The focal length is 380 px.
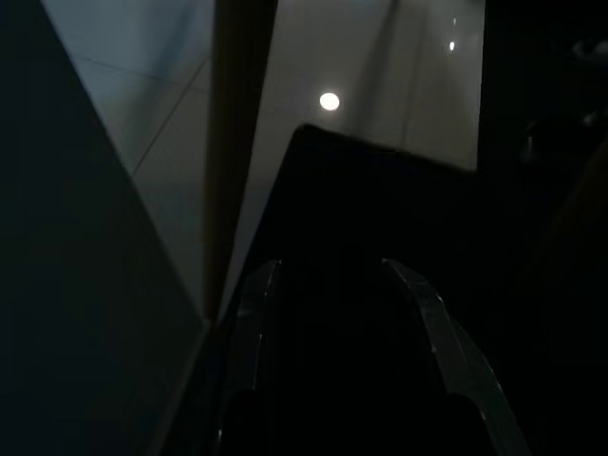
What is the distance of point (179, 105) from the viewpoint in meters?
0.98

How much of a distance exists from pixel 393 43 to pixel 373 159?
477 millimetres

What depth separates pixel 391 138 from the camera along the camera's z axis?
1.00 m

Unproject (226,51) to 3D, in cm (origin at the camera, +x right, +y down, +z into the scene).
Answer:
(-6.4, -14.0, 30.1)

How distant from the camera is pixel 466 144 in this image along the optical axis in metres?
1.01

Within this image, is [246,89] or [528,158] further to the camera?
[528,158]

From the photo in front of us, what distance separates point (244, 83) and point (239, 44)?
0.03 metres

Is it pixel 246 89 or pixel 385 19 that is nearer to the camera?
pixel 246 89

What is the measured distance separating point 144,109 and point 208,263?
2.019ft

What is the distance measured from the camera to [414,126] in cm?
102.4

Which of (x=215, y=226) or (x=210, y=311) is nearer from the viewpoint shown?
(x=215, y=226)

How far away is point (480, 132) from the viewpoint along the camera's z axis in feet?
3.39

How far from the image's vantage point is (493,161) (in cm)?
98.8

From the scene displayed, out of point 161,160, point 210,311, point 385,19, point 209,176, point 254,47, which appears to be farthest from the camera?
point 385,19

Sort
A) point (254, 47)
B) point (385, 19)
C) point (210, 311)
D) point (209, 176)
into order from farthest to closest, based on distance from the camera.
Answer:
point (385, 19) > point (210, 311) > point (209, 176) > point (254, 47)

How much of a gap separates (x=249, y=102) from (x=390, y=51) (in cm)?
97.8

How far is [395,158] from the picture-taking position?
966 millimetres

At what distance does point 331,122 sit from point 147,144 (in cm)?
46.7

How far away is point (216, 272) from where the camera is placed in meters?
0.55

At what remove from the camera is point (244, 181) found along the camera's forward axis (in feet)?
1.42

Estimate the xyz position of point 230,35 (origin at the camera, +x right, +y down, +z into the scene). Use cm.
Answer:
(-5.9, -14.7, 29.0)

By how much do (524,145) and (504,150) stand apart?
48mm

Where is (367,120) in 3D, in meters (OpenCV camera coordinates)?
(0.164, -0.287, 1.021)
